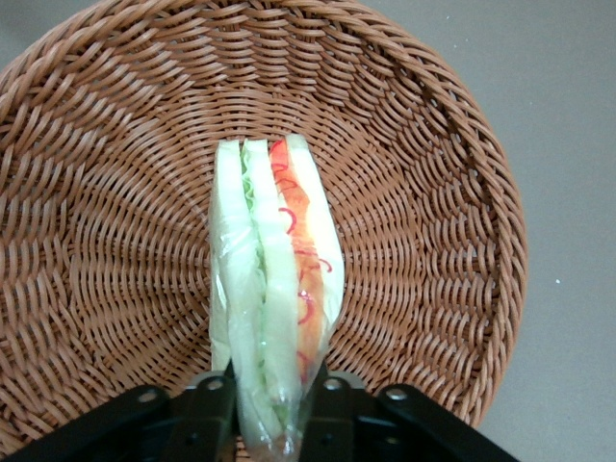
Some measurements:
The spot at pixel x=399, y=343 — depth? No need to be exact. Tell me briefly. 24 centimeters, roughly.
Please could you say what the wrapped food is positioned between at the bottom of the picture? It is between the two black jaws of the gripper.
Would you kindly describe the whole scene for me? A round, woven brown basket sits on a plain grey surface and fills most of the view. A sandwich in clear plastic, with white bread and green and orange-red layers, is in front of the basket's woven interior. The black jaws of a gripper reach in from the bottom edge, on either side of the sandwich's lower end.
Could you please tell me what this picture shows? A black gripper is at a sandwich in clear wrapping, with a round brown wicker basket behind it on a grey surface.
Give me the depth of the sandwich seen at x=275, y=308. No need to be exact. Tell me briefly. Around 14 centimeters.
